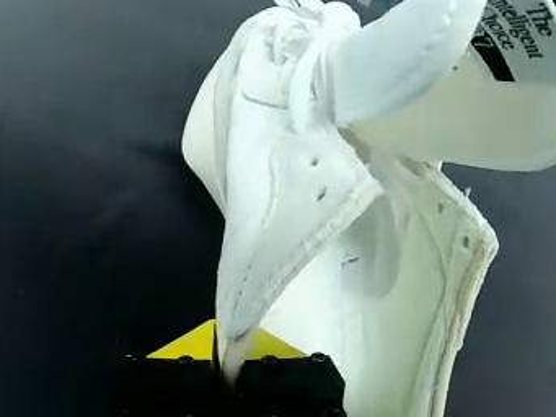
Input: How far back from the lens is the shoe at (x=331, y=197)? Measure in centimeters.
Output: 9.7
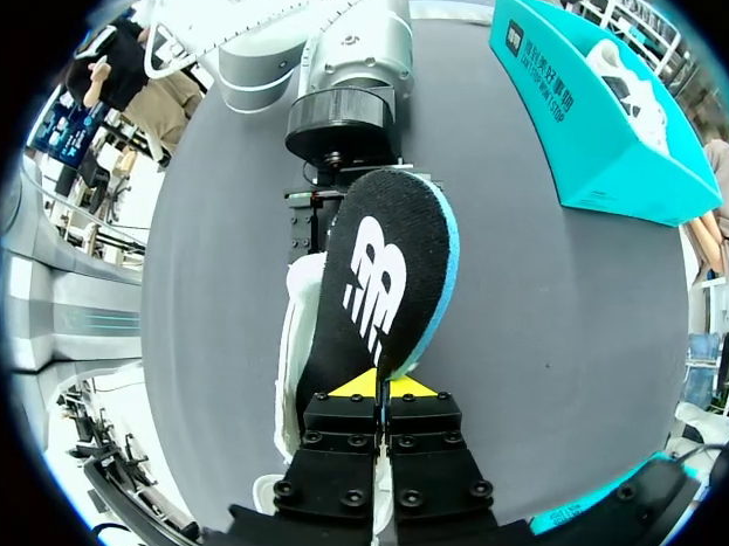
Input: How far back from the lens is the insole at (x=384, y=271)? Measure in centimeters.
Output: 9.7
